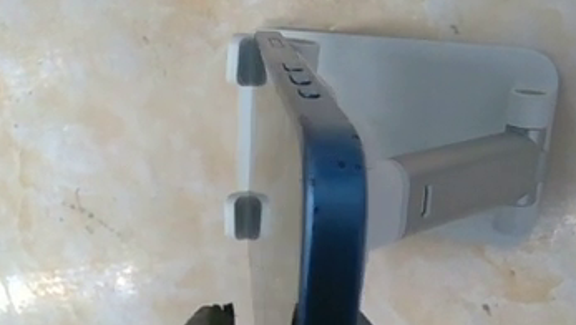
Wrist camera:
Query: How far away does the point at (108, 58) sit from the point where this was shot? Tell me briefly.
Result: The point at (108, 58) has a depth from the camera of 298mm.
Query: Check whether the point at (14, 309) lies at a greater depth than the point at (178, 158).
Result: yes
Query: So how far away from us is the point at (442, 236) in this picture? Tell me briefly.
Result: The camera sees the point at (442, 236) at a depth of 257mm.
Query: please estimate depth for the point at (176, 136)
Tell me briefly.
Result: The distance between the lens and the point at (176, 136) is 293mm.
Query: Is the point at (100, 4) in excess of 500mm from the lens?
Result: no
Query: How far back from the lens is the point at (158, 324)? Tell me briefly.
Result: Looking through the camera, the point at (158, 324) is about 321mm away.
